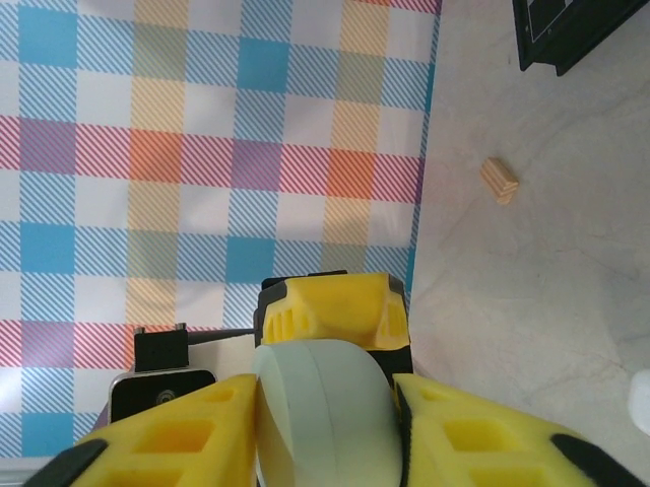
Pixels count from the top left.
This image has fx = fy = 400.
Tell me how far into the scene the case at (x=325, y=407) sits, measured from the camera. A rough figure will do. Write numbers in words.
Eight centimetres
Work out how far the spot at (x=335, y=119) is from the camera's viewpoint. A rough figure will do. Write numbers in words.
Seventy-three centimetres
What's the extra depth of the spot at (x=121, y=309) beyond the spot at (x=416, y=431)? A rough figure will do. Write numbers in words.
Sixty-five centimetres
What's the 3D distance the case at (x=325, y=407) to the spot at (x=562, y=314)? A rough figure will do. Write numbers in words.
Thirty-six centimetres
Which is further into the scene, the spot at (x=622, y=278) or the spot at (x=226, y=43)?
The spot at (x=226, y=43)
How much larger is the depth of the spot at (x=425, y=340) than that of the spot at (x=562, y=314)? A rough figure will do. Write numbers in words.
Twenty-nine centimetres
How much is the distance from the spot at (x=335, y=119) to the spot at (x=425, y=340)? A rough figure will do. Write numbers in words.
Forty-two centimetres
